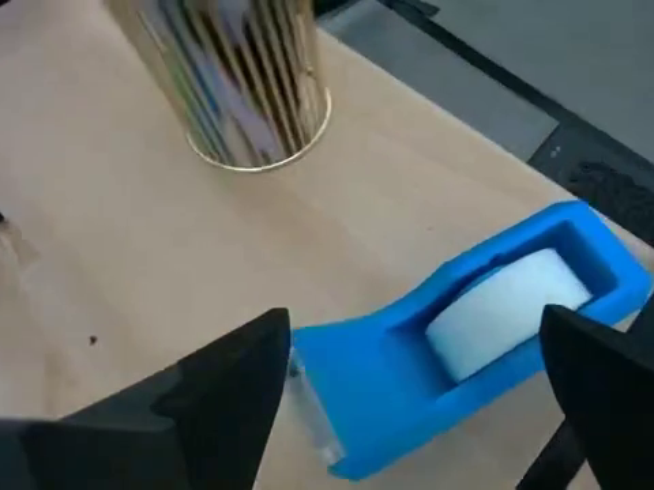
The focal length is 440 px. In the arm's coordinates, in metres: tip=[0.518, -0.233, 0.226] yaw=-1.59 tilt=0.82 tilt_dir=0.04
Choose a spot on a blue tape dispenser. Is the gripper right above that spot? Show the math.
Blue tape dispenser: at (480, 334)
Spot straight below the gripper: (413, 356)
Error right in the image ≈ 0.019 m
Error up in the image ≈ 0.001 m
Image right, in the arm's axes = (cos(yaw), sin(yaw)) = (cos(-1.59), sin(-1.59)) = (-0.019, -1.000)
Image up, in the arm's axes = (-sin(yaw), cos(yaw)) = (1.000, -0.019)
Move = error right × image right + error up × image up = 0.019 × (-0.019, -1.000) + 0.001 × (1.000, -0.019) = (0.001, -0.019) m
Target = tip + move = (0.518, -0.233) + (0.001, -0.019) = (0.519, -0.252) m
Distance to move = √(0.001² + (-0.019)²) = 0.019 m
Lined up (within 0.02 m)? 0.019 < 0.02, so yes
